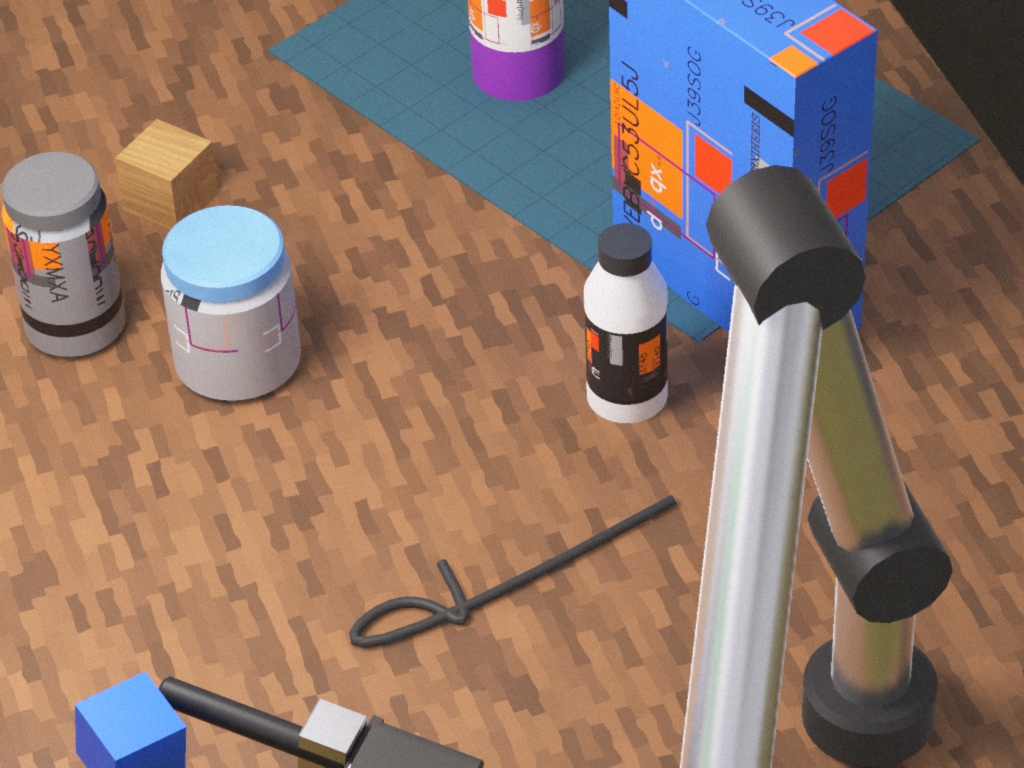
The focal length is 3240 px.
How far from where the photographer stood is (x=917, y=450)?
183.9 cm

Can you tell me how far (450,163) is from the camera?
2.026m

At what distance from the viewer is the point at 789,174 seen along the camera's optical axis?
1442 millimetres

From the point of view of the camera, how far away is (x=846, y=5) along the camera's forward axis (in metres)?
2.125

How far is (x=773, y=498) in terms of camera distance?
1429 millimetres

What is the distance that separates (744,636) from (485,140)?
0.674 metres

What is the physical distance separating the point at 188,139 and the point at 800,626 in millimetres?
512

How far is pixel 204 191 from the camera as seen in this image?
6.562 feet

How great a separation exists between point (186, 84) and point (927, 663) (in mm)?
681

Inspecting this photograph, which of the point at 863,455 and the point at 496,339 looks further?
the point at 496,339

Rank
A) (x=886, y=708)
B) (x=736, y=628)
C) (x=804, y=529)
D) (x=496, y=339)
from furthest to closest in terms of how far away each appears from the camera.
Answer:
(x=496, y=339) > (x=804, y=529) > (x=886, y=708) > (x=736, y=628)

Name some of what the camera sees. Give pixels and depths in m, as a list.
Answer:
- cube (166, 174): 1.966 m

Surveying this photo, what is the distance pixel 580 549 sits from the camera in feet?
5.862

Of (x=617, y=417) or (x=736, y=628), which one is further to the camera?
(x=617, y=417)

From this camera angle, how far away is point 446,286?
76.72 inches

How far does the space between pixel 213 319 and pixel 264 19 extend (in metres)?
0.366

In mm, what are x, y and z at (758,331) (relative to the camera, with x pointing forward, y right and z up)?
(1426, 108, 23)

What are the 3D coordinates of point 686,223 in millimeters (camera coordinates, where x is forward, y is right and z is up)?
(1886, 102, 93)
